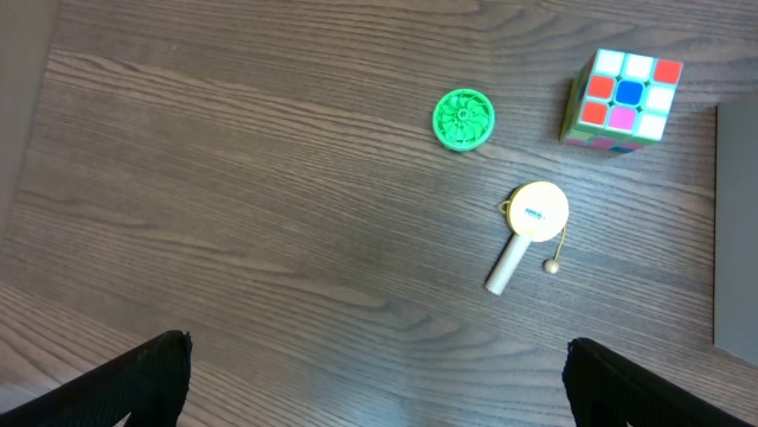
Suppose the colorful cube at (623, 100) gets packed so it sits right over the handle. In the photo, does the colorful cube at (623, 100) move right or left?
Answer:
Left.
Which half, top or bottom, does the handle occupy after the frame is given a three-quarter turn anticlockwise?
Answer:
Bottom.
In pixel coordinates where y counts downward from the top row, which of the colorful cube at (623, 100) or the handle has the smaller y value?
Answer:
The colorful cube.
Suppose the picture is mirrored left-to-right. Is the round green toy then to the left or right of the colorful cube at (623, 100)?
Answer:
Right.
